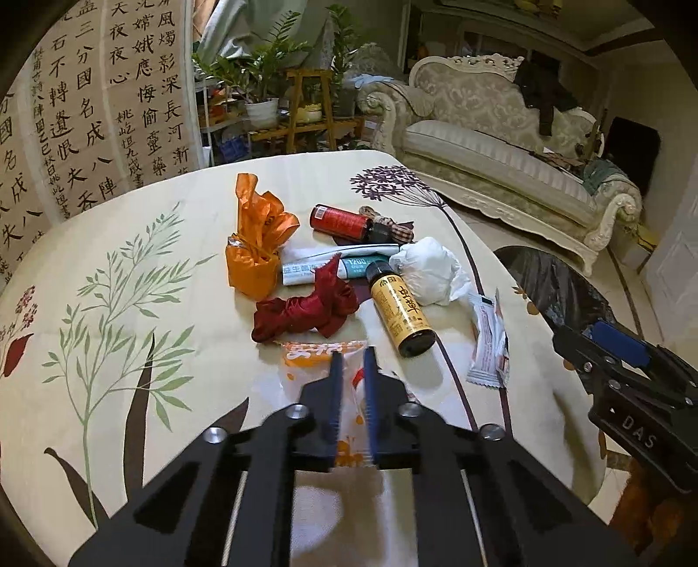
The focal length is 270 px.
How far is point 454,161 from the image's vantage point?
1.293m

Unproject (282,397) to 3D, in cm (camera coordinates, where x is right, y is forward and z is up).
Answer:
(-3.8, 13.6, -5.7)

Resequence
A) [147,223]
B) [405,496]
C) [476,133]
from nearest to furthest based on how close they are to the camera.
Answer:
[405,496], [147,223], [476,133]

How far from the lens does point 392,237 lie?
0.223 meters

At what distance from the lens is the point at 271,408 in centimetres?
13.1

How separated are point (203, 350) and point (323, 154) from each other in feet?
1.163

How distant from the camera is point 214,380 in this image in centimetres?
13.8

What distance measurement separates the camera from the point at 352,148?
1.385 meters

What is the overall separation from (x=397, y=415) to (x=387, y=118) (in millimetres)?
1663

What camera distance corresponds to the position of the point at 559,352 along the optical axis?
0.407ft

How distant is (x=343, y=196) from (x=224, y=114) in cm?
124.6

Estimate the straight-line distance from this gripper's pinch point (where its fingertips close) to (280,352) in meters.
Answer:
0.050

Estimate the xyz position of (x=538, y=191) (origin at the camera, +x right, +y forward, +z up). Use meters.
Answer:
(1.033, 1.137, 0.562)

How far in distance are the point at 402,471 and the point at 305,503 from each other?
0.051 m

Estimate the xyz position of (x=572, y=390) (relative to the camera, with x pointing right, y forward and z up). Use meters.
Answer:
(0.163, 0.138, -0.072)

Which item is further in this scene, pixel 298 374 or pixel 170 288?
pixel 170 288

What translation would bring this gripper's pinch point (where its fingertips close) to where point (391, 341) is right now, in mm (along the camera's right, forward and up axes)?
(25, 35, 4)

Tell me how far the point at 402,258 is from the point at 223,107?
4.637ft

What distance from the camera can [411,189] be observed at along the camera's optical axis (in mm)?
308

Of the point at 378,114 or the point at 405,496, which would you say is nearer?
the point at 405,496

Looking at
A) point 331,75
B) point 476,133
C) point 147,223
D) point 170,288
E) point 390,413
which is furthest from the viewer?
point 476,133

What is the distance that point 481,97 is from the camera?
1.409 meters

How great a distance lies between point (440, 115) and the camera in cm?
162.0

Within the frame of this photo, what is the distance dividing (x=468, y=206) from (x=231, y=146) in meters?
1.397

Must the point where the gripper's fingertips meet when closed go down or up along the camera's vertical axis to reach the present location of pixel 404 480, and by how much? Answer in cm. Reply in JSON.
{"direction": "down", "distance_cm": 5.9}

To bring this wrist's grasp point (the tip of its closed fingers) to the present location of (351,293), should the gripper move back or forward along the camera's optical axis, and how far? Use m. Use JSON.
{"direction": "forward", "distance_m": 0.029}
